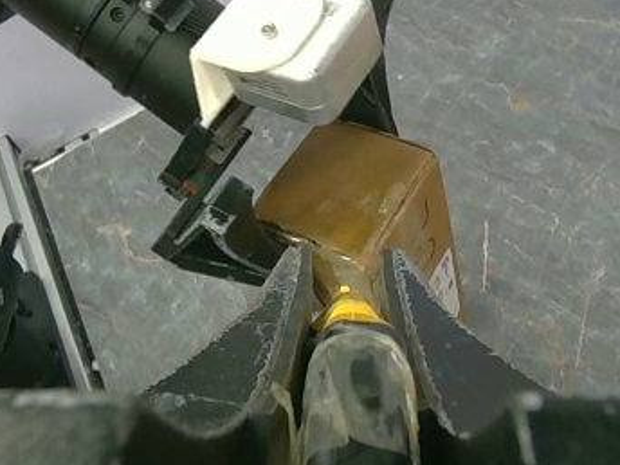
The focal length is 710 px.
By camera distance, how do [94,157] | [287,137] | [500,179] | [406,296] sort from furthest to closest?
[94,157], [287,137], [500,179], [406,296]

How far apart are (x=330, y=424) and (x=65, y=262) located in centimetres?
63.5

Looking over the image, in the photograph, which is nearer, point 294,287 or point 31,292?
point 294,287

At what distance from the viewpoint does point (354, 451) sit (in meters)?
0.079

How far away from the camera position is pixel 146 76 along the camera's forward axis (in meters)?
0.287

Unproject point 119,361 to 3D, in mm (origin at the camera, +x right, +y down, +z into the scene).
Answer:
(-153, 103, 596)

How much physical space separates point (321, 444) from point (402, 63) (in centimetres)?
67.5

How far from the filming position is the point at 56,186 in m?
0.737

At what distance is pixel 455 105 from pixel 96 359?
393mm

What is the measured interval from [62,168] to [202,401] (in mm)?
724

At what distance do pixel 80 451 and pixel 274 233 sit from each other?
300 mm

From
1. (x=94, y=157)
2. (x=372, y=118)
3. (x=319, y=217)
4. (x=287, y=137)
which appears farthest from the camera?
(x=94, y=157)

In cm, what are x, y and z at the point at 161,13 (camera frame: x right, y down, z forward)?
(-5.8, -8.6, 27.5)

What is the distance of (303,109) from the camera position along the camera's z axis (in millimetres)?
227

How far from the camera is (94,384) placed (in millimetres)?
591

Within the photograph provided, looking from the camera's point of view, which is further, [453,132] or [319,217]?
[453,132]

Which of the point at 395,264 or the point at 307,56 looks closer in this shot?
the point at 395,264

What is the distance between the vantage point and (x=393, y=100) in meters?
0.692

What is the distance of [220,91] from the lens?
9.48 inches

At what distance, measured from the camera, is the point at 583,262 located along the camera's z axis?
1.769 ft

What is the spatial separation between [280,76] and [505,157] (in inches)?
17.45

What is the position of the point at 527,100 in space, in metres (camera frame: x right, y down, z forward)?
(0.206, -0.126, 0.648)

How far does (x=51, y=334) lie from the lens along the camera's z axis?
61.2 centimetres
